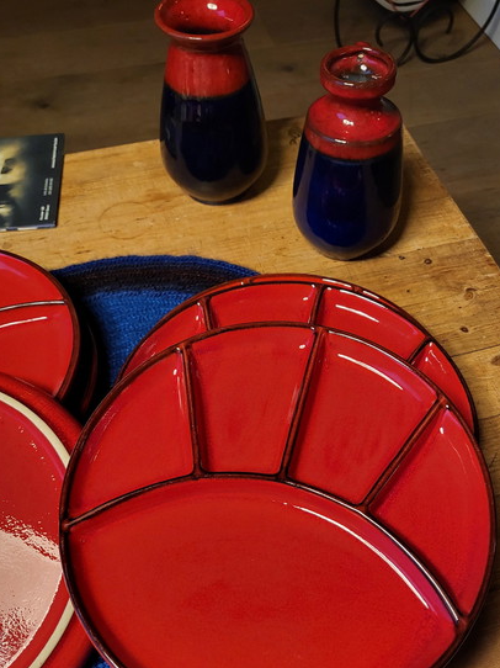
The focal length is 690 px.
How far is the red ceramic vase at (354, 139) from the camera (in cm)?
69.2
